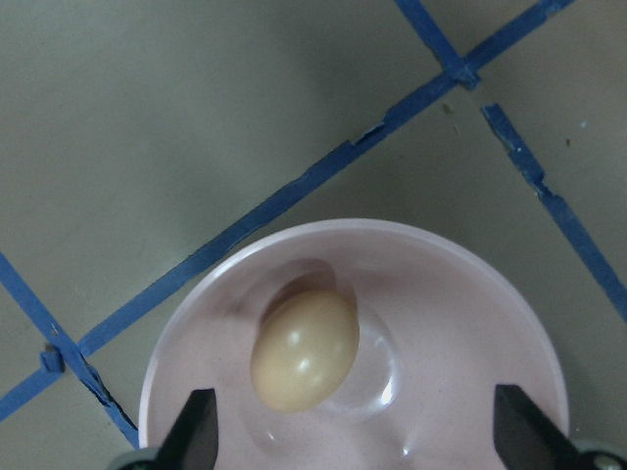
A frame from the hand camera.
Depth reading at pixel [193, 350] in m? 0.173
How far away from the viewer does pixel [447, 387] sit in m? 0.210
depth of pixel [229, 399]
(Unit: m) 0.201
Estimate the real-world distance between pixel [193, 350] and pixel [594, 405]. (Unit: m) 0.199
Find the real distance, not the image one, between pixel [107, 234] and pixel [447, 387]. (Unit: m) 0.177
